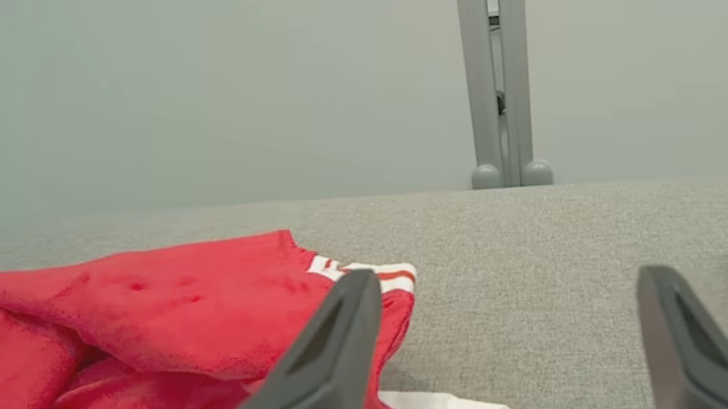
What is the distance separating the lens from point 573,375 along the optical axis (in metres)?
0.28

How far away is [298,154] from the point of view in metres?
0.91

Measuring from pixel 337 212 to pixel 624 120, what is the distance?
0.47m

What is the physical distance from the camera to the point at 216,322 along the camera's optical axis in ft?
0.90

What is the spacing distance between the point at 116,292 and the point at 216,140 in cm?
64.6

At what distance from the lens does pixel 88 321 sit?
29.5 centimetres

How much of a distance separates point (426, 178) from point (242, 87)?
26.5 cm

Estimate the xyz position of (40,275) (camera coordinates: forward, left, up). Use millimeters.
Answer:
(334, 150, -34)

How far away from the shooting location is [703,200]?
1.346 ft

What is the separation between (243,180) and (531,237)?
61.5 centimetres

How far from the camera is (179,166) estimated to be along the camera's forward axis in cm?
96.2

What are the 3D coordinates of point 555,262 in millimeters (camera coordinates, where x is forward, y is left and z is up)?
(364, -111, -34)

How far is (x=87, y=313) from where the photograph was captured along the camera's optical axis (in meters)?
0.30

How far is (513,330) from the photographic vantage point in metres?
0.31

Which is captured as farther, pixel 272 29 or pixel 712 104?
pixel 272 29

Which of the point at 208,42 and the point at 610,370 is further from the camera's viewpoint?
the point at 208,42

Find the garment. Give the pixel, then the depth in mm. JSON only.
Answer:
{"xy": [38, 355], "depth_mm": 317}

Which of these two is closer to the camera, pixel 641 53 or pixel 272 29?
pixel 641 53
